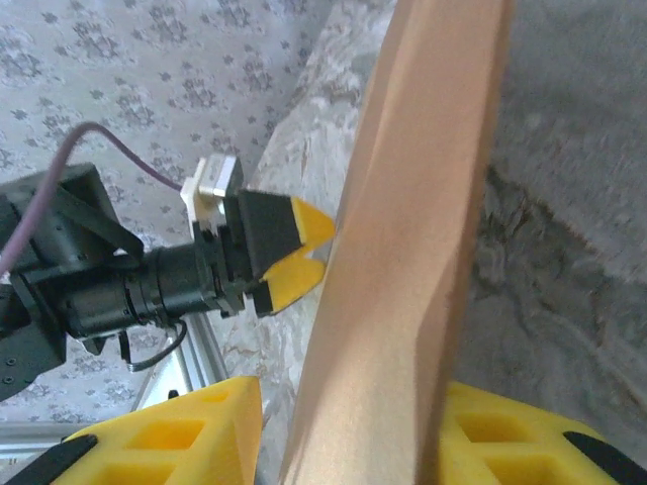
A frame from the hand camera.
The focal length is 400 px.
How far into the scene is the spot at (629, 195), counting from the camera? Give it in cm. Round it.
Roughly 19 centimetres.
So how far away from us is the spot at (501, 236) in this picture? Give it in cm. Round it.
Roughly 24 centimetres.
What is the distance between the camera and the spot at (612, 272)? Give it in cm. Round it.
Roughly 19 centimetres.
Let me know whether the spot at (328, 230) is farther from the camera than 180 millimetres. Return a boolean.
True
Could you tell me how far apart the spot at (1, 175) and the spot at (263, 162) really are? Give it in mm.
Roughly 318 millimetres.
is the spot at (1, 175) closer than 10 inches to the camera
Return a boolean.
False
